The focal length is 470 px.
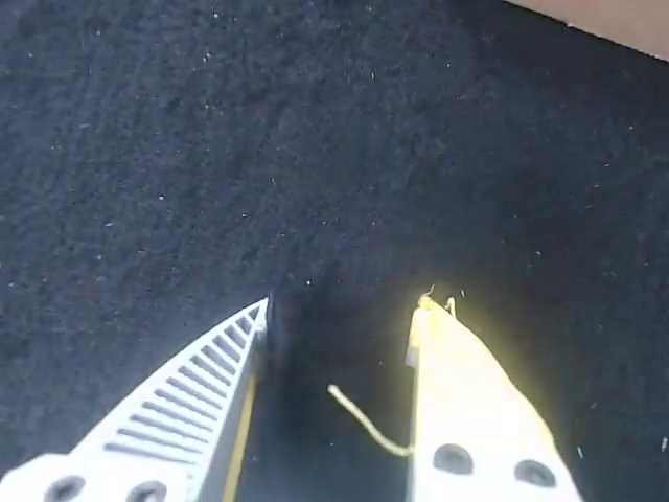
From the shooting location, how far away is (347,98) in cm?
15.1

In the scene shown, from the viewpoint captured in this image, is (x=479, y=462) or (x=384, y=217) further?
(x=384, y=217)

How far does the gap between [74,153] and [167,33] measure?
50 millimetres

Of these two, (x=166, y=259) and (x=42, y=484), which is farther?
(x=166, y=259)

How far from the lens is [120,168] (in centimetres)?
14.6

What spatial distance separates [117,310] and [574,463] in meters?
0.135

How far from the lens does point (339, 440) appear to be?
13.2 cm

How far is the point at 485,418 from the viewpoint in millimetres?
87

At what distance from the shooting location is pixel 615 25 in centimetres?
16.9

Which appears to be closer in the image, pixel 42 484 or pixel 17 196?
pixel 42 484

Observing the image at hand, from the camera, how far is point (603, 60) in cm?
16.1

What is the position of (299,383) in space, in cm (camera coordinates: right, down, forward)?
(-0.7, 3.9, 13.4)

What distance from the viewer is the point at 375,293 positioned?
0.137m

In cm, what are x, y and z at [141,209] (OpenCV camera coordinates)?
(-5.5, -1.1, 14.3)

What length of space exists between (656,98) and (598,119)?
3.3 centimetres

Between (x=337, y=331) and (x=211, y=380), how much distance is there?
0.045 metres

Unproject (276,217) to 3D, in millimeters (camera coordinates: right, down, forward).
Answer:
(-14, -8, 142)

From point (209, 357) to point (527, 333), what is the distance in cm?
8.9

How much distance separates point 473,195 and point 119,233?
0.350 feet

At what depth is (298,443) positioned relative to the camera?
0.431 ft

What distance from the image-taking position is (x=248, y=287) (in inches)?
5.43
